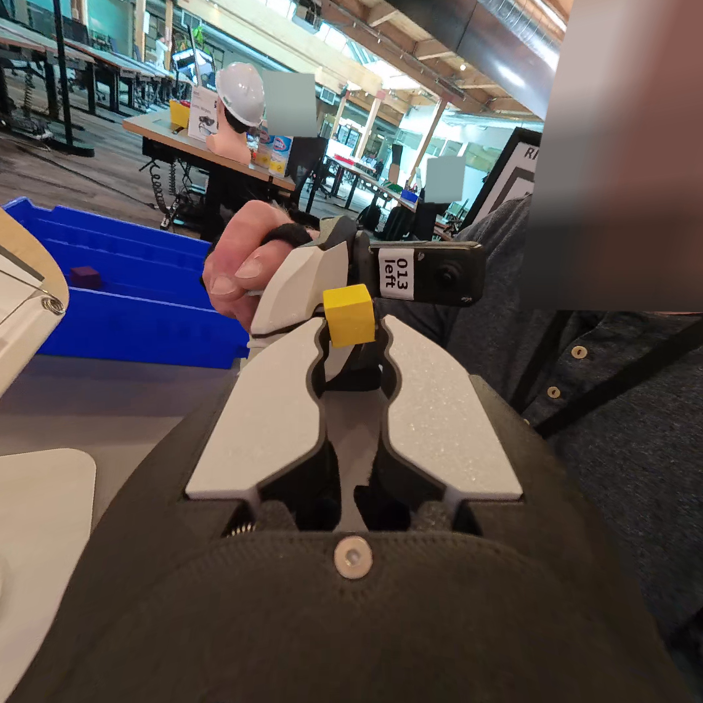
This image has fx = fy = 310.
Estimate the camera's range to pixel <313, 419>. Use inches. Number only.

3.1

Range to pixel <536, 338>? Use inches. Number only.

12.9

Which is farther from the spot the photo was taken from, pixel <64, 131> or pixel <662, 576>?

pixel <64, 131>

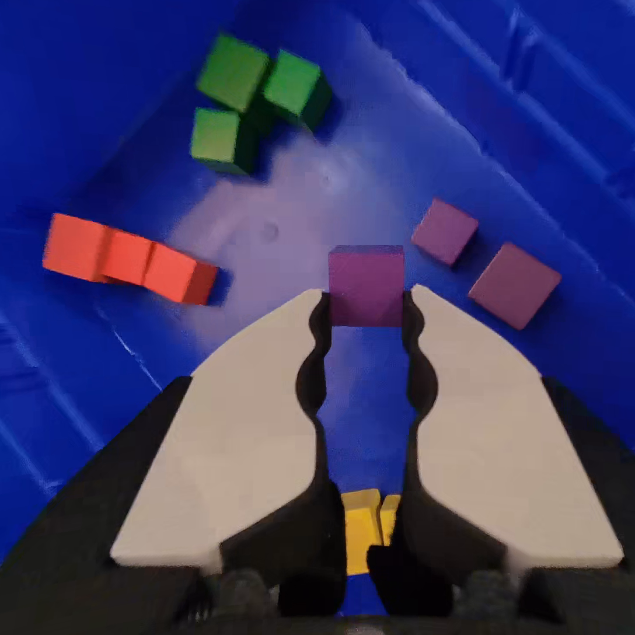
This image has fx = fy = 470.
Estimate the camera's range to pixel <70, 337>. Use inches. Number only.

8.8

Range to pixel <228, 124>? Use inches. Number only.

8.1

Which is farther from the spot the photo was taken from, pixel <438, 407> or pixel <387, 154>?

pixel <387, 154>

